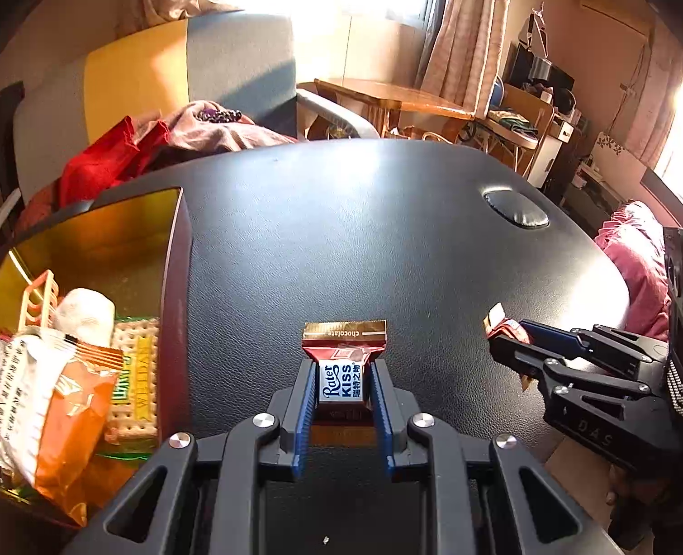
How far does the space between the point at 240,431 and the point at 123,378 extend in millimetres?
119

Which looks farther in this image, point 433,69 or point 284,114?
point 433,69

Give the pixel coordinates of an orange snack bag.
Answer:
[73, 403]

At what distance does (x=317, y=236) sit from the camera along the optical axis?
280 mm

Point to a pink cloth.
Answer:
(633, 253)

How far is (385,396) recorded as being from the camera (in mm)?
88

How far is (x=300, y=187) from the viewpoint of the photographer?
13.56 inches

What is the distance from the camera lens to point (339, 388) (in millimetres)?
108

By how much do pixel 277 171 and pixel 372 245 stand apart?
193 mm

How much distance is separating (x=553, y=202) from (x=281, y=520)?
2.71 metres

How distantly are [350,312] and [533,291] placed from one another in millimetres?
224

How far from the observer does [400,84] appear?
1224 millimetres

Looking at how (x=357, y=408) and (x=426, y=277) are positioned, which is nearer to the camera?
(x=357, y=408)

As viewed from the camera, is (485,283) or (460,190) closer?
(485,283)

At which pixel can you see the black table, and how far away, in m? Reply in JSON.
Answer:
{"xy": [371, 231], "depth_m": 0.297}

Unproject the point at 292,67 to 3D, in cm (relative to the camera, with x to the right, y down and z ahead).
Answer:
(-16.7, -73.2, 75.2)

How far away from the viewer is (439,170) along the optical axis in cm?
45.5

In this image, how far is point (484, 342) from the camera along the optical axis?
21.4cm

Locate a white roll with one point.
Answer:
[86,312]

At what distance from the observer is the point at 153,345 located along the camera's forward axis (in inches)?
5.80

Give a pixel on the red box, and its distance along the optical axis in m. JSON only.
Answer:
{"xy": [179, 258], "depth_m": 0.191}

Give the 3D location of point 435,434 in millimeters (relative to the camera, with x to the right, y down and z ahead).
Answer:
(27, 45, 68)
